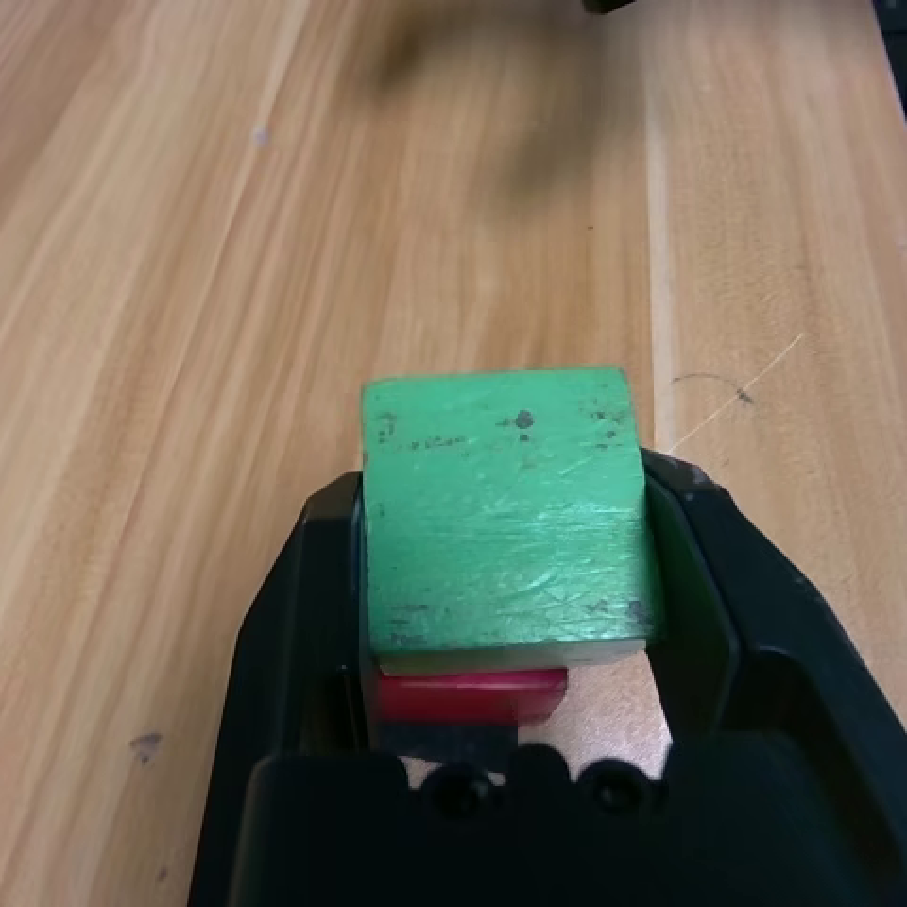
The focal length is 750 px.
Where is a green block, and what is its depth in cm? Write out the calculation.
Location: (503, 516)
Edges: (500, 371), (515, 667)
Size in the image = sqrt((515 - 500)^2 + (667 - 371)^2) = 296 px
Actual size: about 4.7 cm
Distance = focal length * actual size / size in the image = 750 * 4.7 / 296 = 11.9 cm
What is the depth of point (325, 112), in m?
0.286
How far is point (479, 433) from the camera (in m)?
0.118
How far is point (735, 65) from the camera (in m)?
0.290
